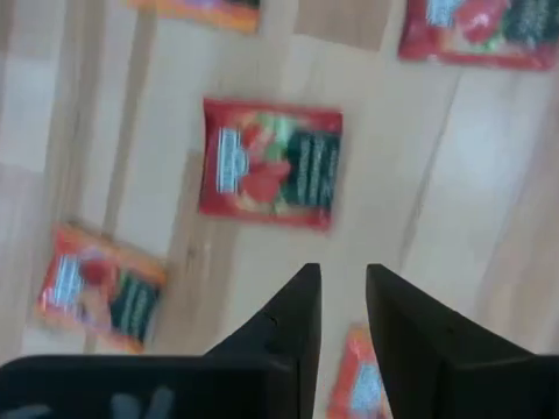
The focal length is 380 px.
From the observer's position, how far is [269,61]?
20.2cm

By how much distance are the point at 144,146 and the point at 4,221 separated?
4.26 inches

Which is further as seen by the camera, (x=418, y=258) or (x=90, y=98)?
(x=90, y=98)

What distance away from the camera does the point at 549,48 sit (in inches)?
6.85

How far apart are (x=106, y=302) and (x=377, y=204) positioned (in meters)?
0.175

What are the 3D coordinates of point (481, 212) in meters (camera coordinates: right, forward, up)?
(0.107, 0.192, -0.002)

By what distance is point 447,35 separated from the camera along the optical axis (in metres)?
0.181

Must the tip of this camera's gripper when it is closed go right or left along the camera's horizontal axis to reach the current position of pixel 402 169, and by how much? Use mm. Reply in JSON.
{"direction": "right", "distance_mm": 47}

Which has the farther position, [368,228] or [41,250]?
[41,250]

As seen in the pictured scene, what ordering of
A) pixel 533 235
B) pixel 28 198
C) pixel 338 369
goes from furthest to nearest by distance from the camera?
pixel 28 198
pixel 338 369
pixel 533 235

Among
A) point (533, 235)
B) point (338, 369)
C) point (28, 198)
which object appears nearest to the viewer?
point (533, 235)

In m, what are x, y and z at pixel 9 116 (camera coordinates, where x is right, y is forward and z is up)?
(-0.160, 0.237, 0.055)

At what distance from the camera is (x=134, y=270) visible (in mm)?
233

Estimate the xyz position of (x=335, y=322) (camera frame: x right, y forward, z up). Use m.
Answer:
(0.033, 0.215, -0.065)

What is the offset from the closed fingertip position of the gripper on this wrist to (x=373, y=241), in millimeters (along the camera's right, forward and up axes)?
(33, 97, 2)

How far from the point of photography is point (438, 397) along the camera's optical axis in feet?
0.194

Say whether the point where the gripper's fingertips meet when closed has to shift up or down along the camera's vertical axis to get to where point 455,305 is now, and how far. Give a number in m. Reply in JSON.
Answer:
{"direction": "down", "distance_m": 0.034}

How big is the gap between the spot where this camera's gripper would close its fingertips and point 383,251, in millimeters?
104

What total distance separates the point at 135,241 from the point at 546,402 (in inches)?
8.92

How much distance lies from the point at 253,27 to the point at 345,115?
2.66 inches

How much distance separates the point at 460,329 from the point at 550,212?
16.4cm

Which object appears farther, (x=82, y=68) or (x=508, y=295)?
(x=82, y=68)

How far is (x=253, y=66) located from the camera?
0.670 feet

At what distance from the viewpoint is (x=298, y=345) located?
2.43 inches

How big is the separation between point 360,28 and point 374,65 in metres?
0.020

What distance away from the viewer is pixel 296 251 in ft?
0.701

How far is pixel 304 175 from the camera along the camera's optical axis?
204 mm
